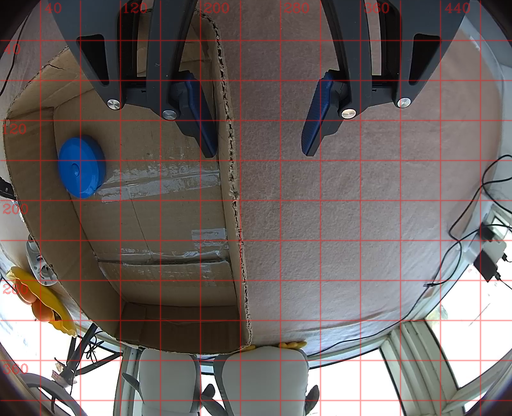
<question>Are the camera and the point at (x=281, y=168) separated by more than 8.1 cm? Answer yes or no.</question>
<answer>Yes</answer>
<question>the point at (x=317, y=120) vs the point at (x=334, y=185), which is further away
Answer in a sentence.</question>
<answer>In terms of distance to the camera, between the point at (x=317, y=120) and the point at (x=334, y=185) the larger belongs to the point at (x=334, y=185).</answer>
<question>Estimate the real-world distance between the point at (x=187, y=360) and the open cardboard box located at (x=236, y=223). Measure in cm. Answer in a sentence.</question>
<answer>The point at (x=187, y=360) and the open cardboard box located at (x=236, y=223) sit about 35.4 cm from each other.</answer>
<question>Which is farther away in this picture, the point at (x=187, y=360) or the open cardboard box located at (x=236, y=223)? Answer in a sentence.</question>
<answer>Comparing the point at (x=187, y=360) with the open cardboard box located at (x=236, y=223), the object at greater depth is the point at (x=187, y=360).</answer>
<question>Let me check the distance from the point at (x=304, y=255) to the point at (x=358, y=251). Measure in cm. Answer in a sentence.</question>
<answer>The distance from the point at (x=304, y=255) to the point at (x=358, y=251) is 6.8 cm.</answer>
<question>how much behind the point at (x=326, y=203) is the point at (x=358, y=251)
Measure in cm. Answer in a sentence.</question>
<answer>The depth gap between the point at (x=326, y=203) and the farther point at (x=358, y=251) is 3.4 cm.</answer>
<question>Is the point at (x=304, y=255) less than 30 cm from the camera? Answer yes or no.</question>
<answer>Yes</answer>
